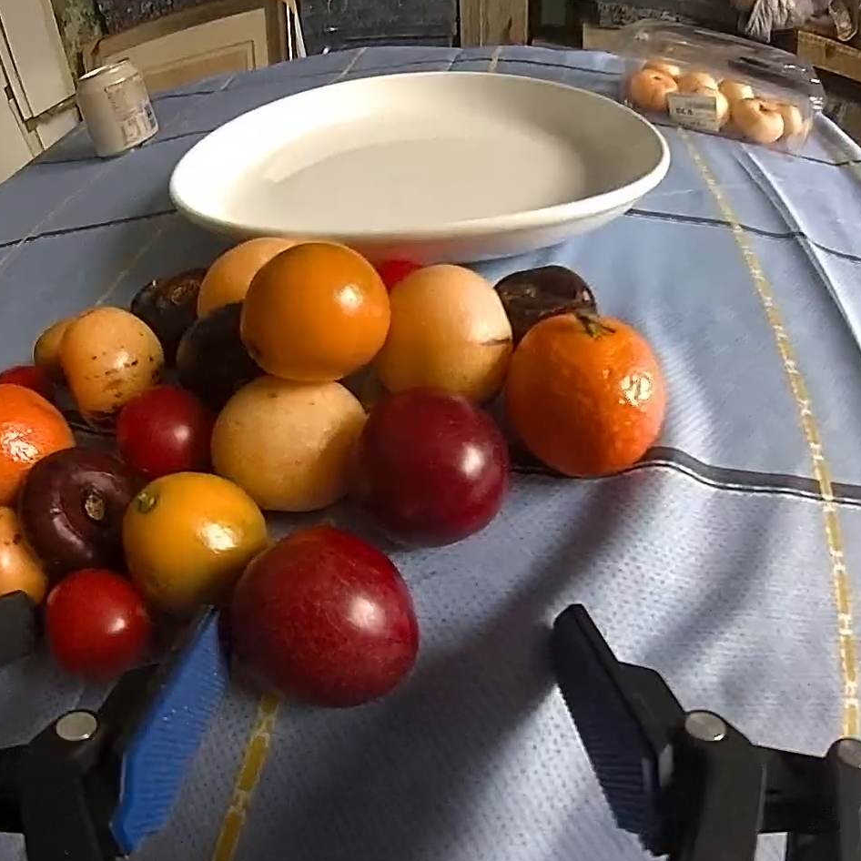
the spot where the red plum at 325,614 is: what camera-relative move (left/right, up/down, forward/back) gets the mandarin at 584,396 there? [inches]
Left by 2.4 in / down by 1.9 in / back by 1.0 in.

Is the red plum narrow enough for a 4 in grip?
Yes.

